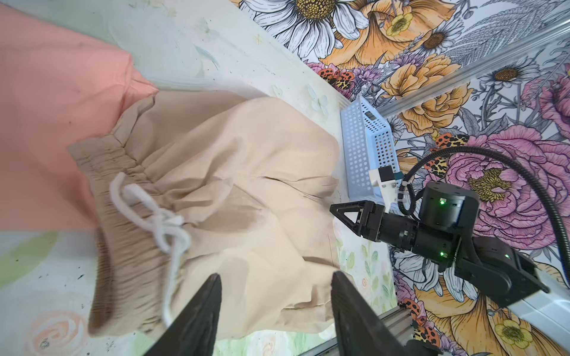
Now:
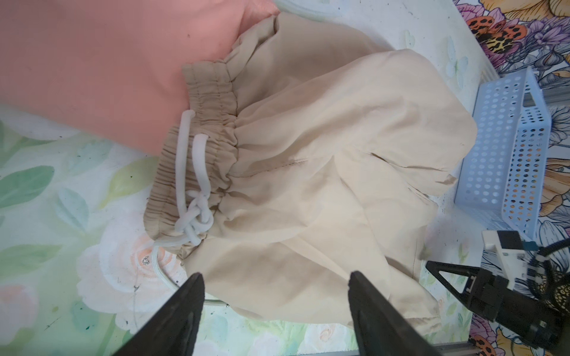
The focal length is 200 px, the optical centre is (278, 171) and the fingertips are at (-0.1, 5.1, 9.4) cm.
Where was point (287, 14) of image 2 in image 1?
[165, 92]
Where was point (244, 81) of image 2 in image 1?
[135, 144]
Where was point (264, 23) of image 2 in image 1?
[144, 101]
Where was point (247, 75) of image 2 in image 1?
[135, 139]
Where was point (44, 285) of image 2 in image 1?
out of view
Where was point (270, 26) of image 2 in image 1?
[151, 102]
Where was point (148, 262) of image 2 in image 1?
[47, 345]
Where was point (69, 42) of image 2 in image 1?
out of view
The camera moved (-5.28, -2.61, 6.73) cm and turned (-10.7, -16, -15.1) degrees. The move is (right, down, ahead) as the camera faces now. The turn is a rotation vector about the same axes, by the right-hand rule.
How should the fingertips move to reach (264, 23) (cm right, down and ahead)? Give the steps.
Match in image 1: (144, 101)
Lens distortion: small
Without the rotation = (144, 101) rotated by (10.7, 16, 15.1) degrees = (230, 42)
Shift in x = 230 - 264 = -34 px
Pixels from centre = 230 - 278 = -48 px
Depth = (focal length * move right - pixels from centre * move ahead) / shift = (200 * (-5.28) - (-48) * 6.73) / (-34) = (-1056 - (-323.04)) / (-34) = -732.96 / (-34) = 21.6 cm
Right of the camera ~ -1.4 cm
Down from the camera ~ -14.9 cm
From the fingertips = (right, down, depth) - fingertips = (-1.4, -14.9, 21.6) - (-0.1, 5.1, 9.4) = (-1.3, -20.0, 12.2) cm
Would the fingertips close on that exact spot? no
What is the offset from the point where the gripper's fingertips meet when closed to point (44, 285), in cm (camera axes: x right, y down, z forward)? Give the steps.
Match in image 1: out of view, so can't triangulate
Depth ~ 16.3 cm
Right of the camera ~ -19.0 cm
Down from the camera ~ 8.7 cm
From the fingertips = (right, down, depth) - fingertips = (-19.0, 8.7, 16.3) - (-0.1, 5.1, 9.4) = (-18.9, 3.6, 6.9) cm
Would the fingertips close on that exact spot? no
